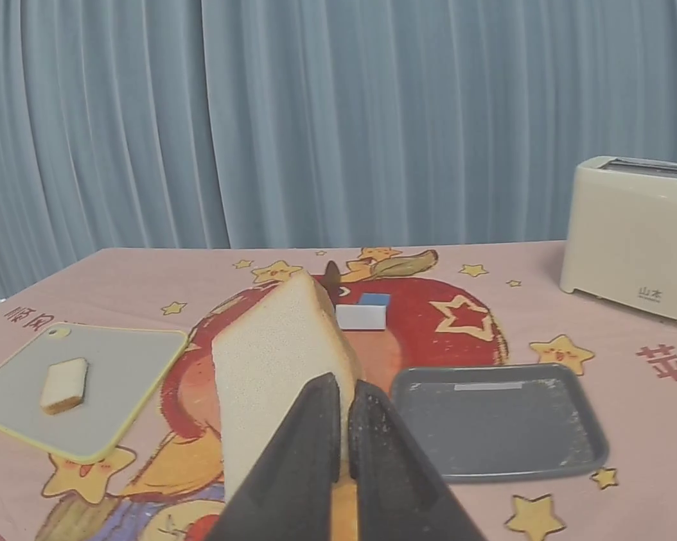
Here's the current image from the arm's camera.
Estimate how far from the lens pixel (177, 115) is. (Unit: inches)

41.3 in.

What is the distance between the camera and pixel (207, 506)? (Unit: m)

0.202 m.

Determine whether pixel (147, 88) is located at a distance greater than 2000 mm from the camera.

Nope.

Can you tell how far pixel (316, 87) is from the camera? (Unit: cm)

95.5 cm.

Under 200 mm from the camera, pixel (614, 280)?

Nope.

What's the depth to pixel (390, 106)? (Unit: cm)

91.3 cm.

